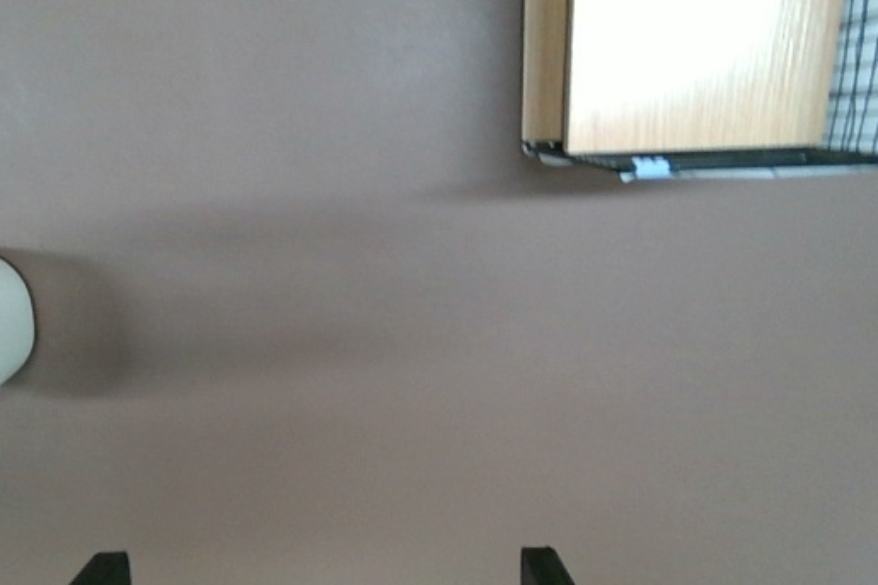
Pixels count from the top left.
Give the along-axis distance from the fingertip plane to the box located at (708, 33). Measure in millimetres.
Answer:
The box located at (708, 33): 263 mm.
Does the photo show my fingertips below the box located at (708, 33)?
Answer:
Yes.
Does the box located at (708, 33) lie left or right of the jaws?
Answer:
Confirmed: right.
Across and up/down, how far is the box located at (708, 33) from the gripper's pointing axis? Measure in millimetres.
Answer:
It's 209 mm right and 192 mm up.
